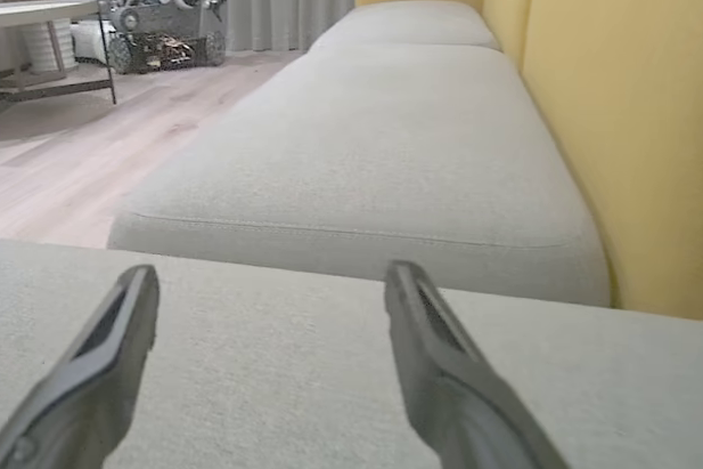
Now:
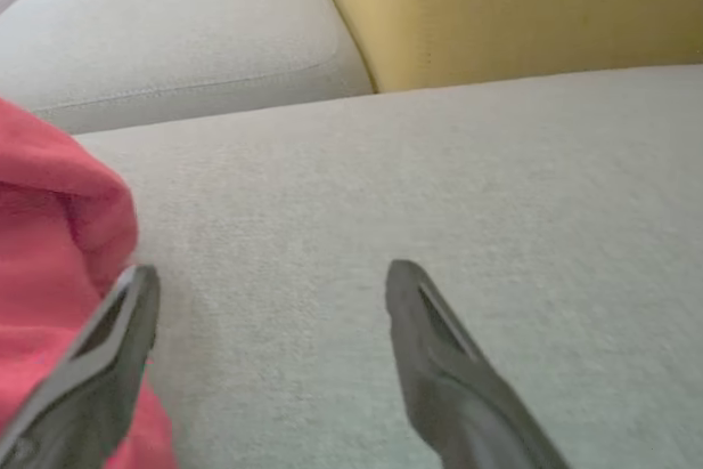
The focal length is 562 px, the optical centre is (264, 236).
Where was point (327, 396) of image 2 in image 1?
out of view
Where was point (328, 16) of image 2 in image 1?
[568, 187]
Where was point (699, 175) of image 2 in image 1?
out of view
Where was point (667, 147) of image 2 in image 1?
out of view
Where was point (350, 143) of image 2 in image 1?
[650, 399]
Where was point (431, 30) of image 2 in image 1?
out of view
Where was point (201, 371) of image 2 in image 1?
out of view
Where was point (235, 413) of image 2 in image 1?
out of view
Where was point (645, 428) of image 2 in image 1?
out of view
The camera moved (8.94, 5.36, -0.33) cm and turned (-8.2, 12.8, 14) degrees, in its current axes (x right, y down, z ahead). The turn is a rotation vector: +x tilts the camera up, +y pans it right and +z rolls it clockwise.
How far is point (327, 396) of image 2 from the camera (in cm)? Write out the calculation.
Match in image 1: out of view, so can't triangulate
Depth ≈ 19.4 cm
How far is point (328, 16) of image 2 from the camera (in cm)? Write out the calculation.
Match in image 1: (568, 187)
Lens distortion: small
Corrected for the turn = (568, 187) rotated by (8.2, -12.8, -14) degrees = (400, 58)
Disparity in x = 400 − 328 = 72 px
Pixels from centre = 400 − 264 = 136 px
Depth = (focal length × move right − pixels from centre × move ahead) / disparity = (562 × 8.94 − 136 × (-0.33)) / 72 = (5024.28 − (-44.88)) / 72 = 5069.16 / 72 = 70.4 cm
